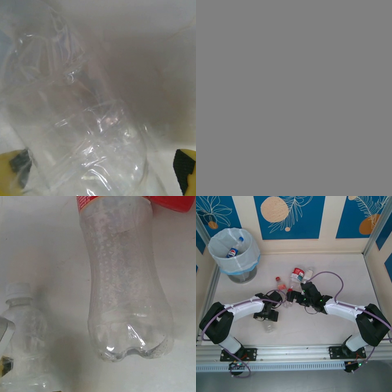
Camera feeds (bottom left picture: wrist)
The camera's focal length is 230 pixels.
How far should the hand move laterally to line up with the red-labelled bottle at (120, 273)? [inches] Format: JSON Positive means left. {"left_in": -0.4}
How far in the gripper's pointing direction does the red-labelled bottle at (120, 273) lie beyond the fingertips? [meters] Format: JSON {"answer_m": 0.079}
